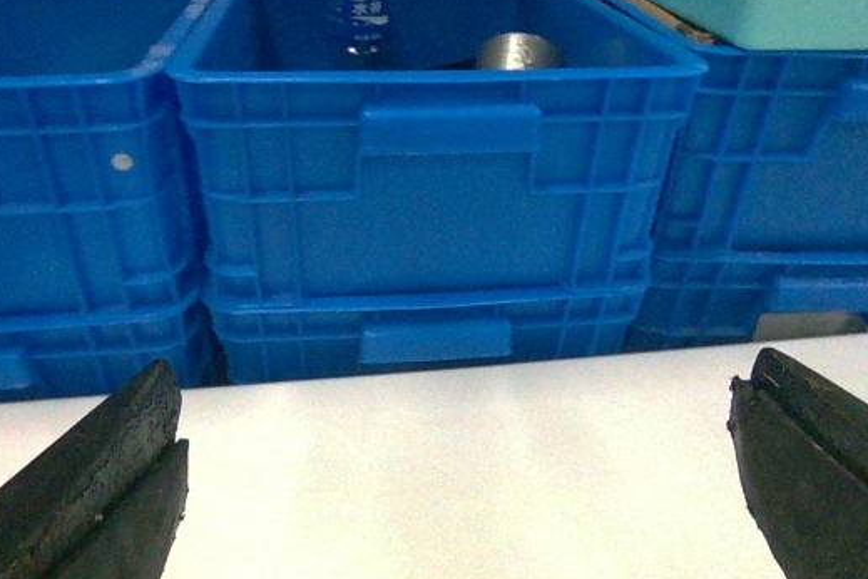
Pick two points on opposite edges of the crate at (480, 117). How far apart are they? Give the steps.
Physical size ≈ 29.6 cm
Endpoints: (192, 137), (688, 104)
Apparent size = sqrt((688 - 192)^2 + (137 - 104)^2) = 497 px
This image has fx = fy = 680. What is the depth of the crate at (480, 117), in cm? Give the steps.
Distance = focal length * physical size / apparent size = 680 * 29.6 / 497 = 40.5 cm
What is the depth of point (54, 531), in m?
0.074
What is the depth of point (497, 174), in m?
0.418
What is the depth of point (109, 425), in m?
0.084
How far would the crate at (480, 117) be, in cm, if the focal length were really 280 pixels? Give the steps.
Distance = focal length * physical size / apparent size = 280 * 29.6 / 497 = 16.7 cm
